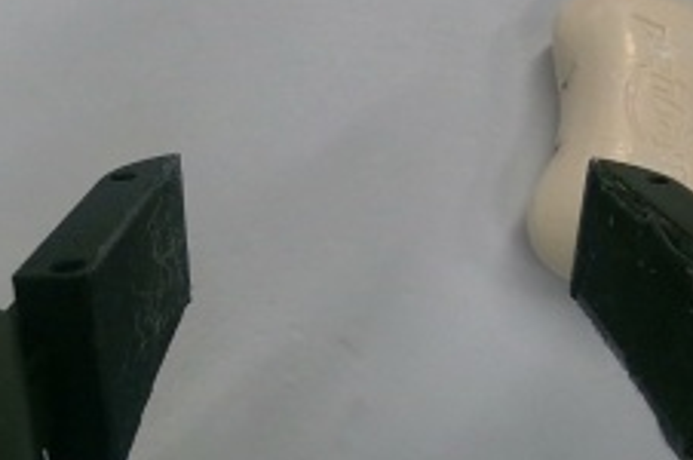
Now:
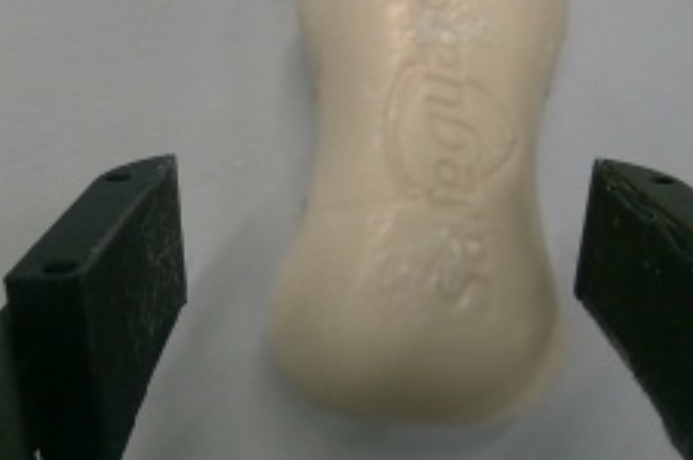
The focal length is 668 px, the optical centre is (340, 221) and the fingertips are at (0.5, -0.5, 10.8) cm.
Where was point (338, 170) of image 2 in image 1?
[591, 121]
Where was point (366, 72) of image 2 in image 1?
[613, 66]
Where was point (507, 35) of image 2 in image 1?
out of view
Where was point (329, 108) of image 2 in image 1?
[583, 87]
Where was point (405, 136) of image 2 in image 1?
[638, 104]
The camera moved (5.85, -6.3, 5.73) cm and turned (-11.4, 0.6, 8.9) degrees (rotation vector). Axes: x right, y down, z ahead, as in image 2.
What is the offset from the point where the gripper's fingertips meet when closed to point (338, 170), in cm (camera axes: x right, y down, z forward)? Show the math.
In image 1: (591, 121)
Lens distortion: small
With the camera's turn undone = (591, 121) rotated by (11.4, -0.6, -8.9) degrees = (567, -60)
Parallax in y = -60 − 170 = -230 px
Pixels from centre = -60 − 221 = -281 px
Depth = (focal length × move down − pixels from centre × move ahead) / parallax = (668 × (-6.3) − (-281) × 5.73) / (-230) = (-4208.4 − (-1610.13)) / (-230) = -2598.27 / (-230) = 11.3 cm
Right of the camera = (x − centre x) × depth / focal length = (338 − 340) × 11.3 / 668 = 0.0 cm
Down from the camera = (y − centre y) × depth / focal length = (170 − 221) × 11.3 / 668 = -0.9 cm
Offset = (right, down, depth) − fingertips = (0.0, -0.9, 11.3) − (0.5, -0.5, 10.8) = (-0.5, -0.4, 0.5) cm
Between the fingers? maybe
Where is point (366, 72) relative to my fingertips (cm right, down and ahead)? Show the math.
In image 1: (613, 66)
Lens distortion: small
With the camera's turn undone = (613, 66) rotated by (11.4, -0.6, -8.9) degrees = (585, -126)
Parallax in x = 585 − 366 = 219 px
Pixels from centre = 585 − 340 = 245 px
Depth = (focal length × move right − pixels from centre × move ahead) / parallax = (668 × 5.85 − 245 × 5.73) / 219 = (3907.8 − 1403.85) / 219 = 2503.95 / 219 = 11.4 cm
Right of the camera = (x − centre x) × depth / focal length = (366 − 340) × 11.4 / 668 = 0.4 cm
Down from the camera = (y − centre y) × depth / focal length = (72 − 221) × 11.4 / 668 = -2.5 cm
Offset = (right, down, depth) − fingertips = (0.4, -2.5, 11.4) − (0.5, -0.5, 10.8) = (-0.1, -2.0, 0.6) cm
Between the fingers? maybe
